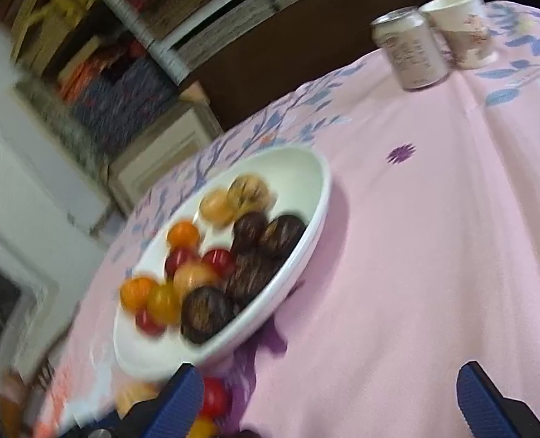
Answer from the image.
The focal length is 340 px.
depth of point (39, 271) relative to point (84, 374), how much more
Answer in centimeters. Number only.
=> 81.9
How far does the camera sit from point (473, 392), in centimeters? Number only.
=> 8.1
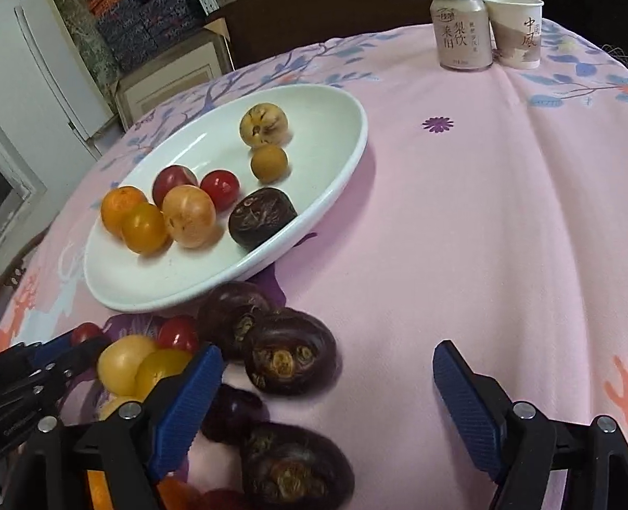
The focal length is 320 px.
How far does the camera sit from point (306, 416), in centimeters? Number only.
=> 13.1
